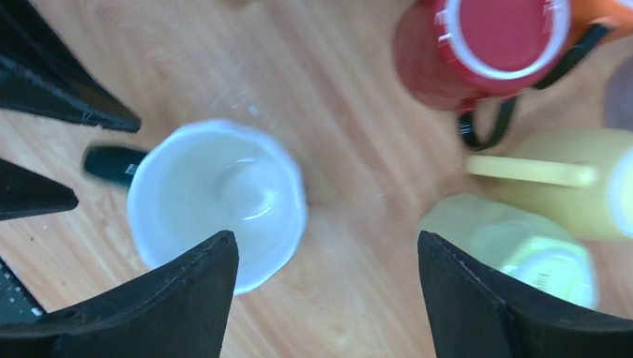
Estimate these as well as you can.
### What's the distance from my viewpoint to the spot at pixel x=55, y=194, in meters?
Approx. 0.209 meters

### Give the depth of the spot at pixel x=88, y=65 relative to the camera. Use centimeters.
Approx. 29.0 centimeters

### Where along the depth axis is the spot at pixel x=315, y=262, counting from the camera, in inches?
Approx. 12.3 inches

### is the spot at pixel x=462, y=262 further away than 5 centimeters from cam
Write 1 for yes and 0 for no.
1

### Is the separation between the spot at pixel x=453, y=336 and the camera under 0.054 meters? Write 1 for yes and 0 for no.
0

